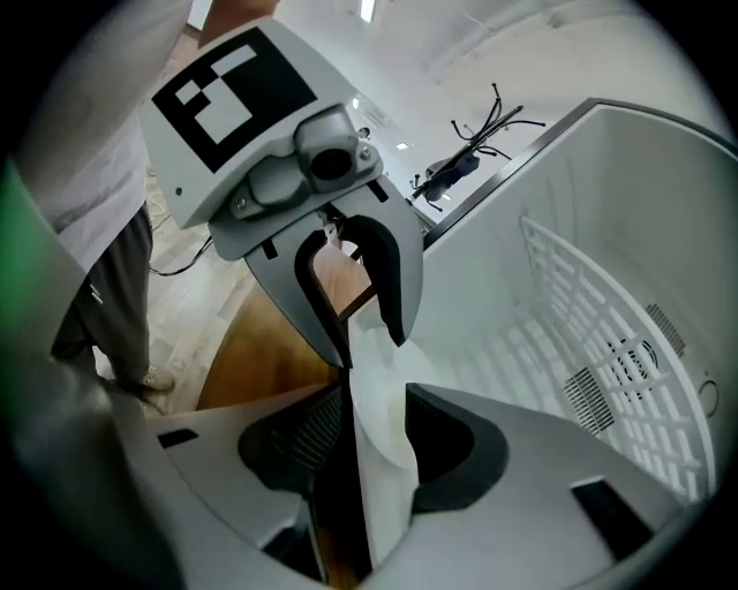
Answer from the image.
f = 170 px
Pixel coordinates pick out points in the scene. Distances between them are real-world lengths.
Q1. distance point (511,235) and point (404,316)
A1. Just about 151 millimeters.

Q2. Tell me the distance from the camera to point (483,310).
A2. Depth: 229 millimeters.

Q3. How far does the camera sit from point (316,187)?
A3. I'd say 99 millimeters.

